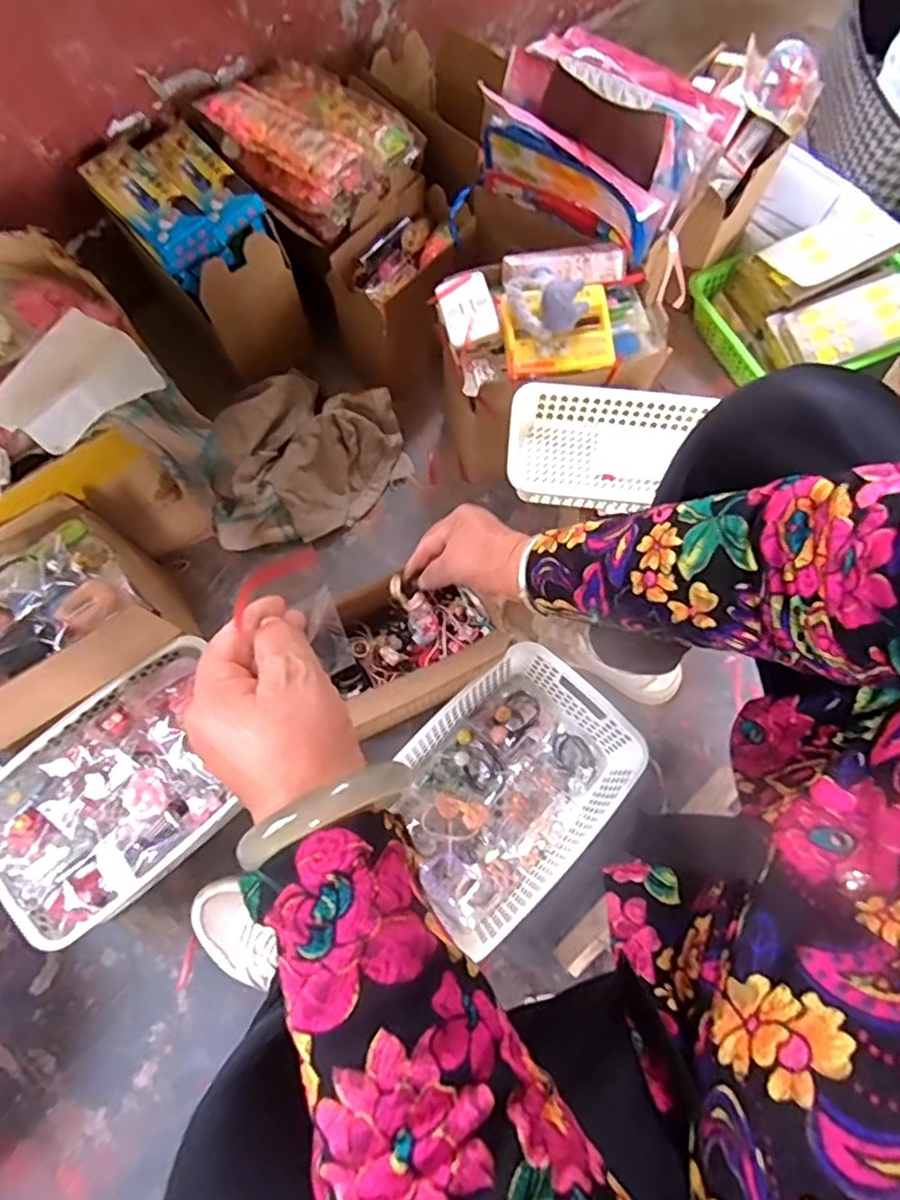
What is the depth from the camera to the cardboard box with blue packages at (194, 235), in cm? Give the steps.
Edges: (122, 136), (303, 363)
Physical size across the line of sight ≈ 38.5 cm
Apparent size = √((303 − 122)² + (363 − 136)²) = 290 px
Focal length ≈ 630 px
Depth = focal length × physical size ÷ apparent size = 630 × 38.5 ÷ 290 = 83.6 cm
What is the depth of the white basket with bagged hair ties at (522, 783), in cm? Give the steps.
Edges: (624, 715), (431, 908)
Physical size across the line of sight ≈ 30.1 cm
Apparent size = √((624 − 431)² + (908 − 715)²) = 273 px
Depth = focal length × physical size ÷ apparent size = 630 × 30.1 ÷ 273 = 69.5 cm
